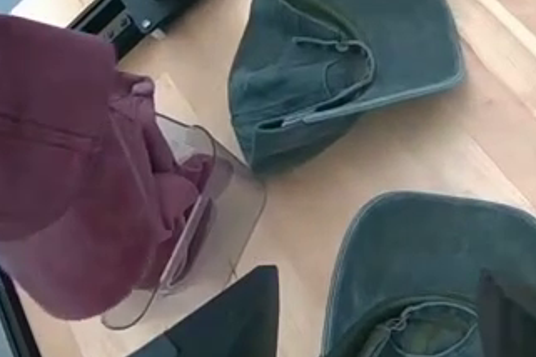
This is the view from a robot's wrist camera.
[request] If this photo were printed on thin paper and viewed from the front, which side would the brim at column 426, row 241 be on, right or left?
[reply] right
[request] Once the photo is flipped top to bottom, which side of the frame holds the brim, left or right?
[reply] right
